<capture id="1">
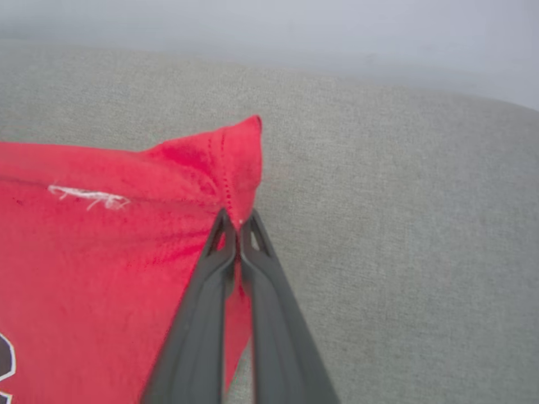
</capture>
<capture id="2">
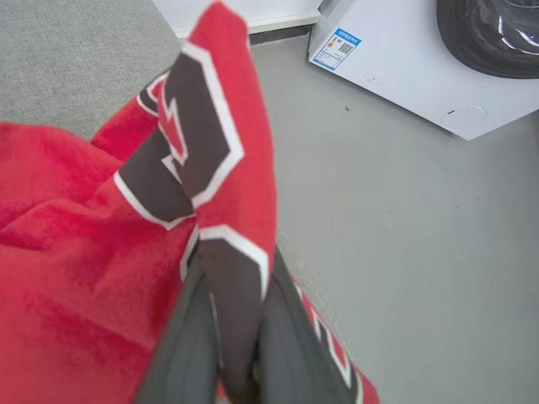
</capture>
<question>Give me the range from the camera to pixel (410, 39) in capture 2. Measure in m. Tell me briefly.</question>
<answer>Depth: 0.680 m.</answer>
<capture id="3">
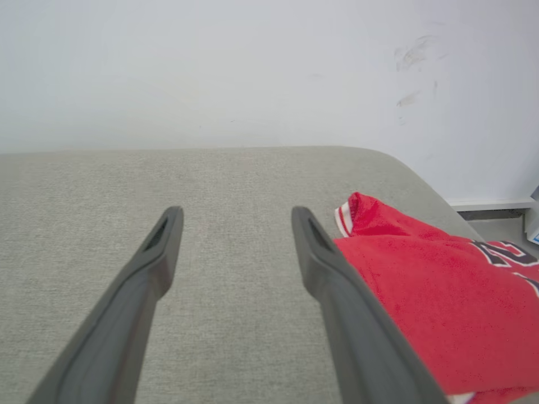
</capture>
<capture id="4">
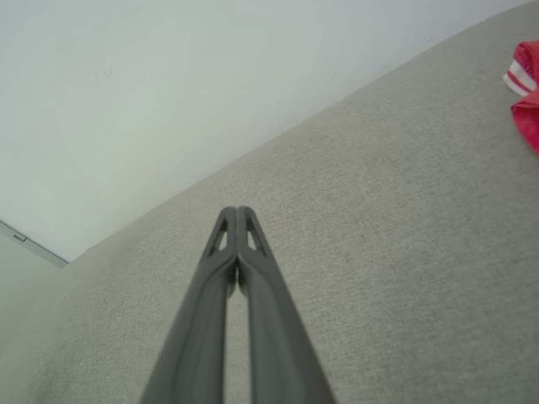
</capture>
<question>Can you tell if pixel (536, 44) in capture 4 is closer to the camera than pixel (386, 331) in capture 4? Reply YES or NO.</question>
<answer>NO</answer>
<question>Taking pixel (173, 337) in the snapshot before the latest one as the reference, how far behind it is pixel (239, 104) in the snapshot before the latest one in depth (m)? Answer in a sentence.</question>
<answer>Depth difference is 0.360 m.</answer>
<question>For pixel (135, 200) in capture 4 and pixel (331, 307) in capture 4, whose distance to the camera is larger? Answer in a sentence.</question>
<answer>I'd go with pixel (135, 200) in capture 4.</answer>
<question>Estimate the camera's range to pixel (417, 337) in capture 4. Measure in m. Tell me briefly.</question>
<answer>Around 0.171 m.</answer>
